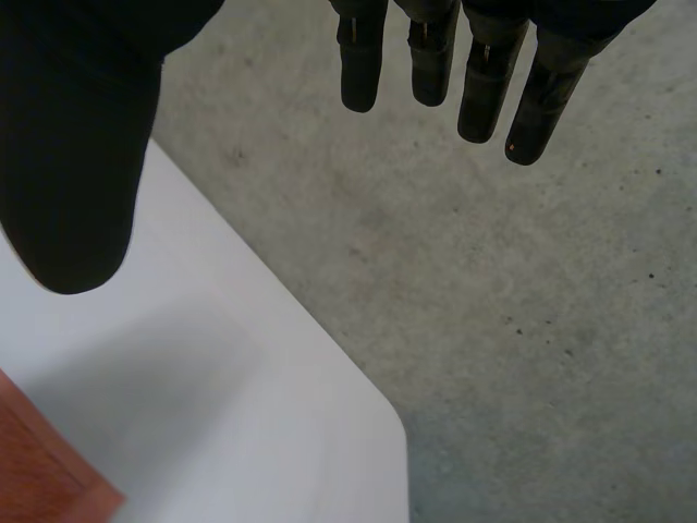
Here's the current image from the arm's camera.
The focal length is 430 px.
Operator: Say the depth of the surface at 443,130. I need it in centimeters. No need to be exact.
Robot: 54 cm
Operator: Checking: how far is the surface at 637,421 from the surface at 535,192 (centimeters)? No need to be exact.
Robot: 36 cm
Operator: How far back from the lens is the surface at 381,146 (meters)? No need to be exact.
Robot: 0.55 m
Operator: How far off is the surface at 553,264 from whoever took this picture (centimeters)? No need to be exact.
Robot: 56 cm
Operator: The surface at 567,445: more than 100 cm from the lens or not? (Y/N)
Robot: N
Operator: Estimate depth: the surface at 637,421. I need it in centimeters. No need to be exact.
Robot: 59 cm
